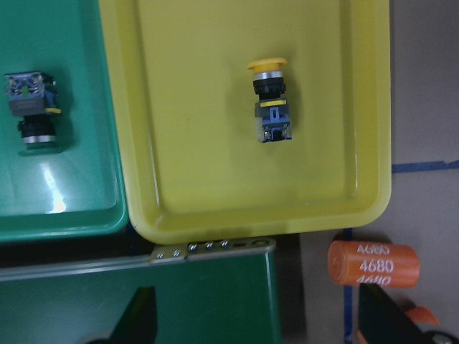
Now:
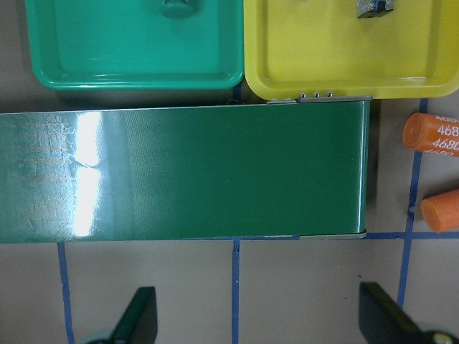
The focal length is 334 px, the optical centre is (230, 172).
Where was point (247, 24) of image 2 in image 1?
[125, 164]
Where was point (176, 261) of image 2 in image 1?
out of view
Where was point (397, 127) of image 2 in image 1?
[321, 252]
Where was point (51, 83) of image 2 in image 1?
out of view
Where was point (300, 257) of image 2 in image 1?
out of view
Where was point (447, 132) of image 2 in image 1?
[371, 268]
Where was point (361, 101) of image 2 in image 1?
[262, 254]
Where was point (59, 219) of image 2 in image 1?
out of view
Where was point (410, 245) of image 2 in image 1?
out of view
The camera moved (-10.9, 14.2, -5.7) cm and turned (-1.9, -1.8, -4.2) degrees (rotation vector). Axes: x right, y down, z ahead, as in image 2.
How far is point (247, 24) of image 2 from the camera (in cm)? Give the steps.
Same point in image 1: (125, 164)
Lens distortion: small
Without the rotation = (125, 164) rotated by (1.9, 1.8, 4.2) degrees = (138, 146)
Parallax in y = 146 - 24 = 122 px
Pixels from centre = 146 - 172 = -26 px
Depth = (focal length · move down - pixels from centre · move ahead) / parallax = (334 · 14.2 - (-26) · (-5.7)) / 122 = (4742.8 - 148.2) / 122 = 4594.6 / 122 = 37.7 cm
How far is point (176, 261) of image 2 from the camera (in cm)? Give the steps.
Same point in image 1: out of view, so can't triangulate
Estimated depth ≈ 46.9 cm
